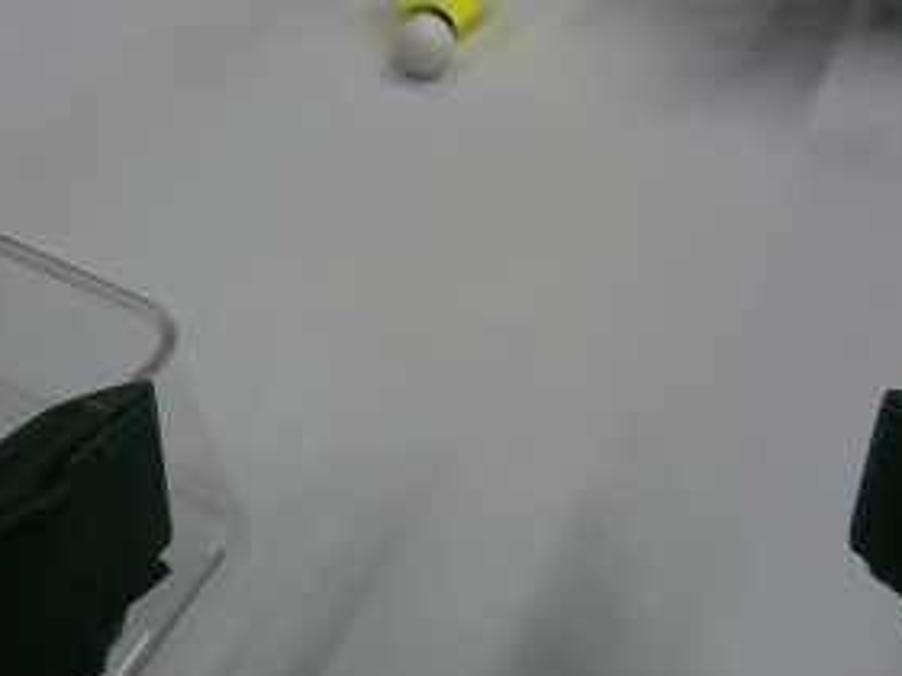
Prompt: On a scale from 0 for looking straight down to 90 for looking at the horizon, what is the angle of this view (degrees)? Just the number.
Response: 41

